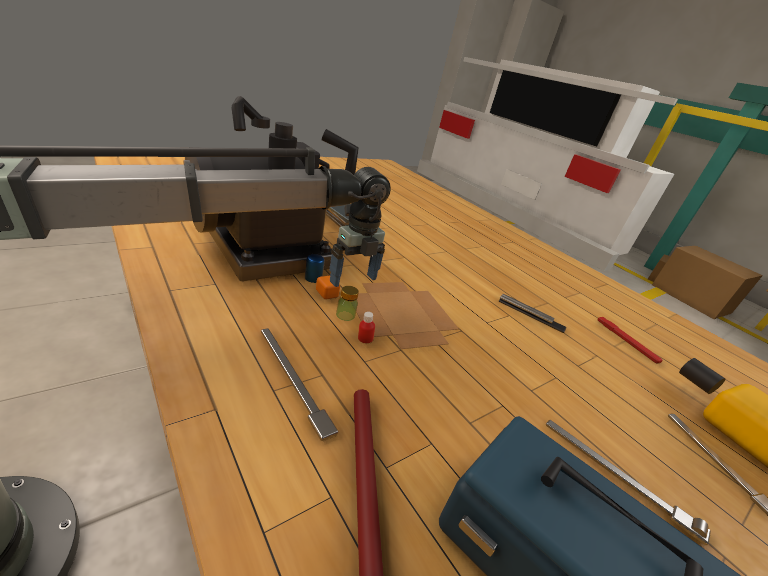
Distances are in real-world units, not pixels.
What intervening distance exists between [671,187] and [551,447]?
4.88m

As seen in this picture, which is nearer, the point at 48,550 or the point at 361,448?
the point at 361,448

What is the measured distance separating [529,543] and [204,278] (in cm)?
86.1

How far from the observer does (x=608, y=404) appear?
0.86 m

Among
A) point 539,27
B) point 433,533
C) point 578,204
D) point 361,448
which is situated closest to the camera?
point 433,533

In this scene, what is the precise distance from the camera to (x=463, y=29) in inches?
174.27

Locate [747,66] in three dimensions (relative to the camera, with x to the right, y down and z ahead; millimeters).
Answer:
(3407, -2076, 3617)

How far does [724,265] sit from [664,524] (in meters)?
3.79

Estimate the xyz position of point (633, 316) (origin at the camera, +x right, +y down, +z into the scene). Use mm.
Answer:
(818, 93, 1266)

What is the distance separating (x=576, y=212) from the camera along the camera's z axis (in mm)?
3169

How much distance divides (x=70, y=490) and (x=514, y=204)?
3.50 metres

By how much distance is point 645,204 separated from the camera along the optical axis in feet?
9.57

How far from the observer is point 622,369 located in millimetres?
992

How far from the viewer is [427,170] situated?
4.33m

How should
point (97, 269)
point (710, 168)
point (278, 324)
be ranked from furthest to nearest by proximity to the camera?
point (710, 168), point (97, 269), point (278, 324)

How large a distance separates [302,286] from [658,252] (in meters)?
4.20

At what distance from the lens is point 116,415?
142.5cm

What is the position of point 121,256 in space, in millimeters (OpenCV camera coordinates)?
(-658, -79, 967)

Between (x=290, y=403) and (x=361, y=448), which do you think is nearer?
(x=361, y=448)

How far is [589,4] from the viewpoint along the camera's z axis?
4.60 m

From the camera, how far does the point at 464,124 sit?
3857 millimetres

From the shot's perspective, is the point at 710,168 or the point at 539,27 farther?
the point at 539,27

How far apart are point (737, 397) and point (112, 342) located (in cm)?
216.0
